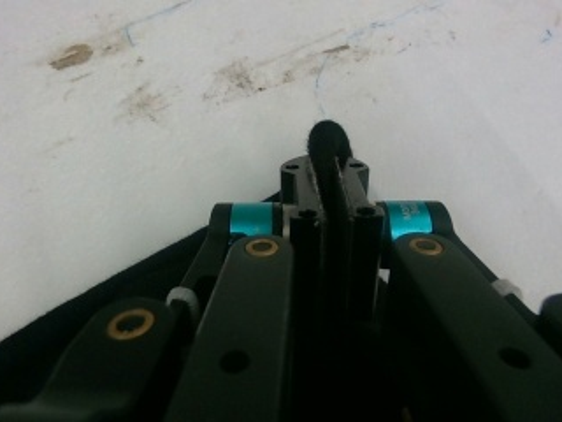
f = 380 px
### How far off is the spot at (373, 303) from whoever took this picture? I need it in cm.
around 8.8 cm

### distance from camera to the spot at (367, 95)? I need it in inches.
around 5.3 in

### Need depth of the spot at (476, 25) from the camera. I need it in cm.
around 14.5 cm

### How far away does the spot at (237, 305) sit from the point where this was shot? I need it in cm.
around 6.0 cm

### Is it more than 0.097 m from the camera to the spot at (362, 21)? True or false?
true

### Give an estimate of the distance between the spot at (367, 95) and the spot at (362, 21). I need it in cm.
around 3.8 cm

